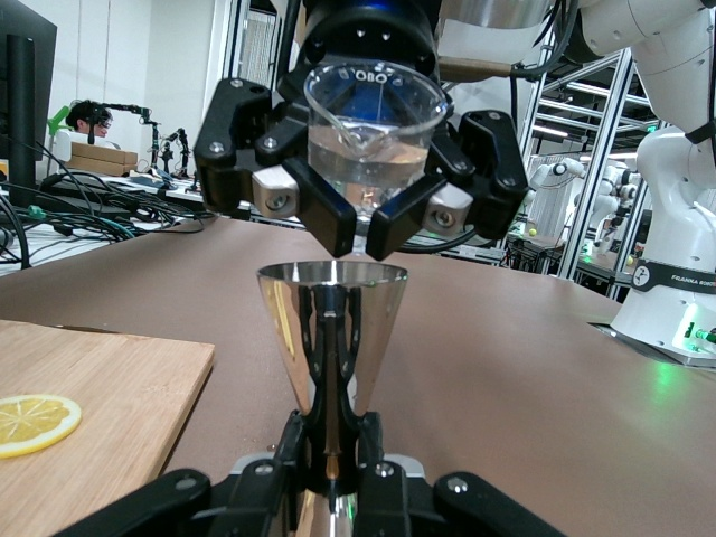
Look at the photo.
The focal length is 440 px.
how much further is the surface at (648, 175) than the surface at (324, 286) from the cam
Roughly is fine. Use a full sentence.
With the surface at (324, 286) set to zero depth, the surface at (648, 175) sits at 26 inches.

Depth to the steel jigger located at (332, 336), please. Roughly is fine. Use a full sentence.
The distance between the camera and the steel jigger located at (332, 336) comes out to 5 inches.

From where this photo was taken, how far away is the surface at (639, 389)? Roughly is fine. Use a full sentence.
The camera is separated from the surface at (639, 389) by 22 inches.

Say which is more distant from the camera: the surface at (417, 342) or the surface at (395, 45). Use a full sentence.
Depth comparison of the surface at (417, 342) and the surface at (395, 45): the farther is the surface at (417, 342).

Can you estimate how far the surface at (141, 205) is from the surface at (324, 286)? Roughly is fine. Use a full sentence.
The vector from the surface at (324, 286) to the surface at (141, 205) has a length of 45 inches.

